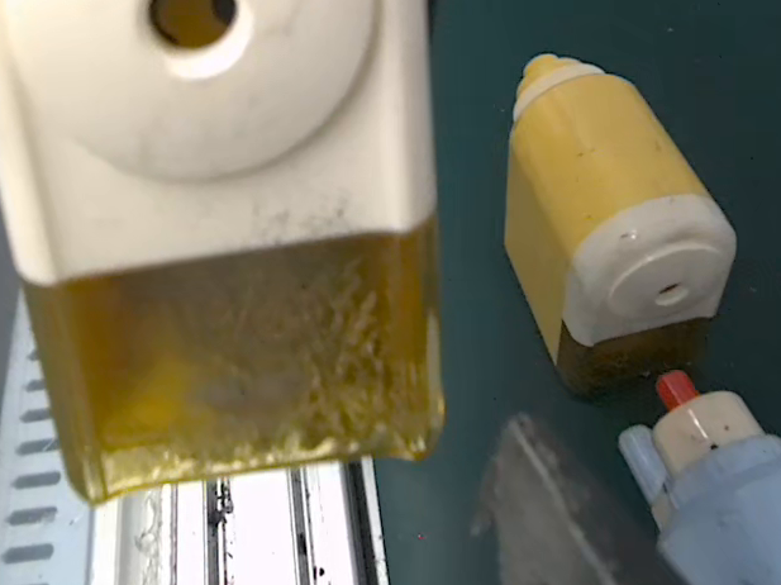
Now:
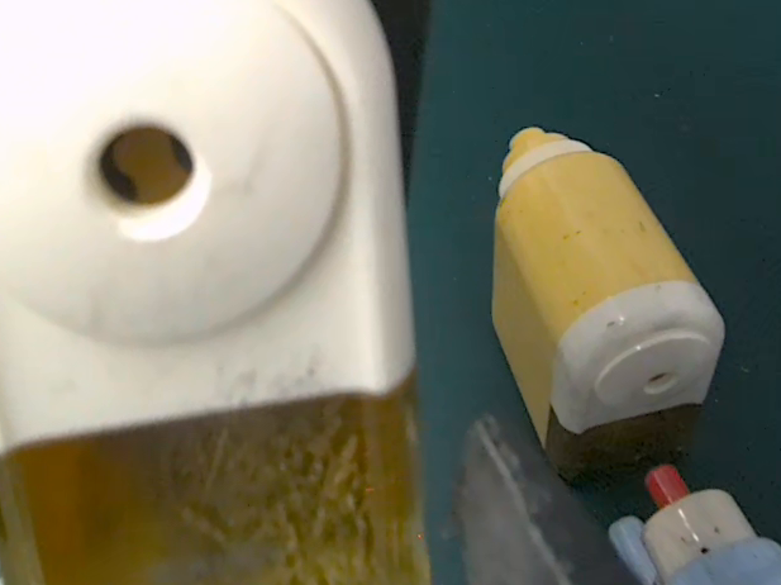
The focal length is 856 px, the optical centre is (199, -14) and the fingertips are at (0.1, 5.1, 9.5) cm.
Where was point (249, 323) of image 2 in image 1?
[284, 164]
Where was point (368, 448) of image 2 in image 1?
[388, 298]
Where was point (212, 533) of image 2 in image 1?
[241, 375]
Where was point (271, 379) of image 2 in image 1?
[303, 219]
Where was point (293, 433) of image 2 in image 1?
[315, 289]
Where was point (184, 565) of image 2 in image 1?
[216, 399]
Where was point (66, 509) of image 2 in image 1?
[110, 342]
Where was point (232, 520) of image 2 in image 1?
[260, 364]
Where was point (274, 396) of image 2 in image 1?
[305, 236]
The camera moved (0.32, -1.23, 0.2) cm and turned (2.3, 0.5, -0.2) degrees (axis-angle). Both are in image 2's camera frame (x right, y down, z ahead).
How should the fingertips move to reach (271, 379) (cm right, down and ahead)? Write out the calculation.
In image 1: (303, 219)
Lens distortion: small
With the camera's turn undone = (303, 219) rotated by (-2.3, -0.5, 0.2) degrees = (296, 256)
Disparity in y = 256 − 379 = -123 px
Pixels from centre = 256 − (-14) = 270 px
Depth = (focal length × move down − pixels from centre × move ahead) ÷ disparity = (856 × (-1.23) − 270 × 0.2) ÷ (-123) = (-1052.88 − 54) ÷ (-123) = -1106.88 ÷ (-123) = 9.0 cm
Right of the camera ≈ 0.7 cm
Down from the camera ≈ 3.8 cm
From the fingertips = (right, down, depth) − fingertips = (0.7, 3.8, 9.0) − (0.1, 5.1, 9.5) = (0.6, -1.3, -0.5) cm
Is that point where the fingertips would close? maybe
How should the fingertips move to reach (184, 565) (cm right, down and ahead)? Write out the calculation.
In image 1: (216, 399)
Lens distortion: small
With the camera's turn undone = (216, 399) rotated by (-2.3, -0.5, 0.2) degrees = (207, 442)
Disparity in y = 442 − 565 = -123 px
Pixels from centre = 442 − (-14) = 456 px
Depth = (focal length × move down − pixels from centre × move ahead) ÷ disparity = (856 × (-1.23) − 456 × 0.2) ÷ (-123) = (-1052.88 − 91.2) ÷ (-123) = -1144.08 ÷ (-123) = 9.3 cm
Right of the camera ≈ -0.2 cm
Down from the camera ≈ 5.9 cm
From the fingertips = (right, down, depth) − fingertips = (-0.2, 5.9, 9.3) − (0.1, 5.1, 9.5) = (-0.3, 0.8, -0.2) cm
Is that point where the fingertips would close? yes
